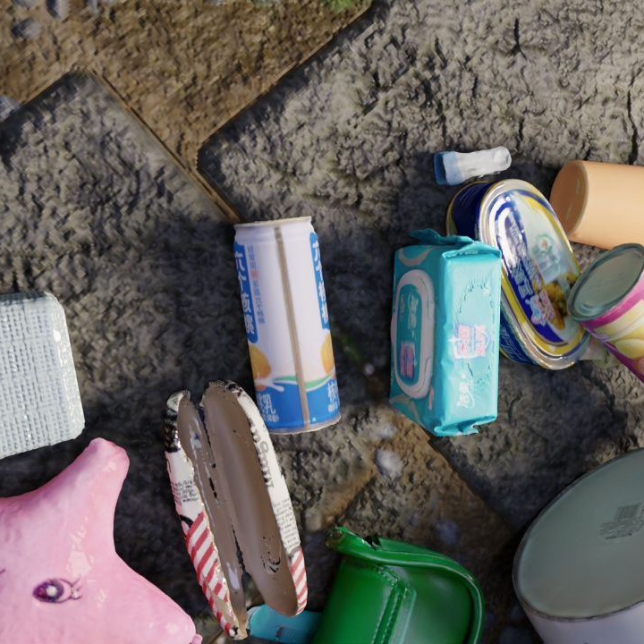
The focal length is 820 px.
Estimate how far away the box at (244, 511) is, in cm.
52.5
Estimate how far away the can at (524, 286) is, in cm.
60.3
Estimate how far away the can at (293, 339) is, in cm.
53.0
